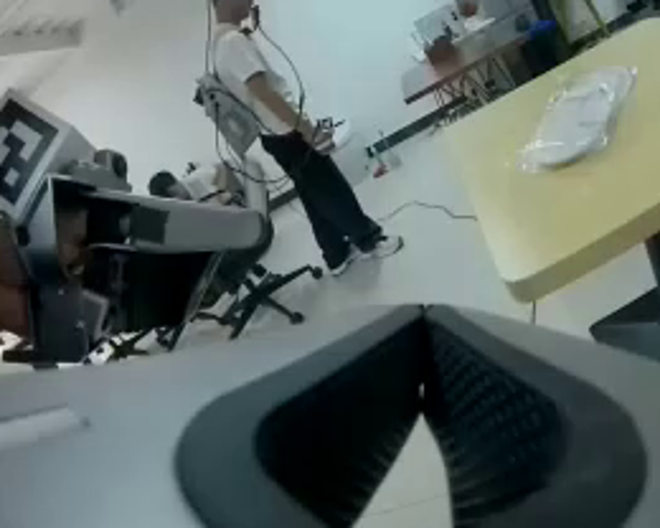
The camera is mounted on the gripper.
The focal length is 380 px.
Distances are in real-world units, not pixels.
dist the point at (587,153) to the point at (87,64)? 490.6 centimeters
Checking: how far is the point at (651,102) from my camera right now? 37.1 centimeters
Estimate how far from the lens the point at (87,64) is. 371.7 centimeters
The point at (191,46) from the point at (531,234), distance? 397.2 centimeters
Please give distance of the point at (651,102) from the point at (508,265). 32.6 centimeters
